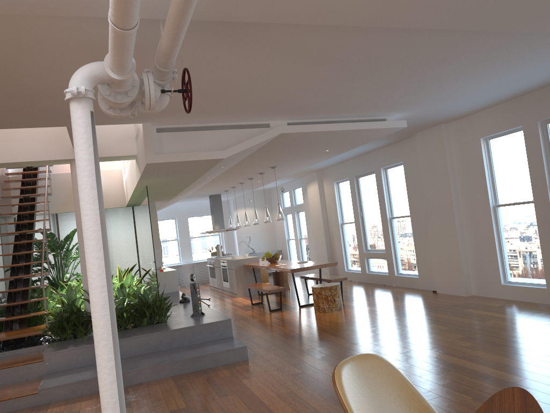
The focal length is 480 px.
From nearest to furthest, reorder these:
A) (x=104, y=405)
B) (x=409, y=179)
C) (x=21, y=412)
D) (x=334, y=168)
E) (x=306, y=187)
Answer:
(x=104, y=405) → (x=21, y=412) → (x=409, y=179) → (x=334, y=168) → (x=306, y=187)

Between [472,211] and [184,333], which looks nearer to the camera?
[184,333]

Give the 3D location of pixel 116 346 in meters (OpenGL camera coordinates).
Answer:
(-0.76, -0.67, -2.28)

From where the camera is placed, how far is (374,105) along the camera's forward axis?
5693mm

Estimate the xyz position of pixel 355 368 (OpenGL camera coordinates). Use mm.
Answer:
(377, -753, -2223)

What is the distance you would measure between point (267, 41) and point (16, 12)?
1586mm

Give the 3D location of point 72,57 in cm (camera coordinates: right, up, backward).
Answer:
(-137, 101, -323)

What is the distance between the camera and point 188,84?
8.85 ft

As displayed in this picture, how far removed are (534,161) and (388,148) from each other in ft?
10.7

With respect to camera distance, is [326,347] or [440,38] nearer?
[440,38]

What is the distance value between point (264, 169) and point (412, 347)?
15.8 feet

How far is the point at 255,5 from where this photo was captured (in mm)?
2640

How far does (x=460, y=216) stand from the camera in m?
7.45

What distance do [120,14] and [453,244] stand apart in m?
6.83

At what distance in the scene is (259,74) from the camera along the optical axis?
4.05m

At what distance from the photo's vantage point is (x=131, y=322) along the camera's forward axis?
6107 mm

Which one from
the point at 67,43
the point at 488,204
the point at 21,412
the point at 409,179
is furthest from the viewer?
the point at 409,179

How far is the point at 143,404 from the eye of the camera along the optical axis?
13.8 feet

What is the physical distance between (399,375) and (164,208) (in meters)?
12.4

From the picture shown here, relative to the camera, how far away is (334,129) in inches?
235

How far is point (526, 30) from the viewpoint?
3.56m

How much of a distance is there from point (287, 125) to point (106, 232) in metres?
3.95

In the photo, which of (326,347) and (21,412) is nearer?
(21,412)
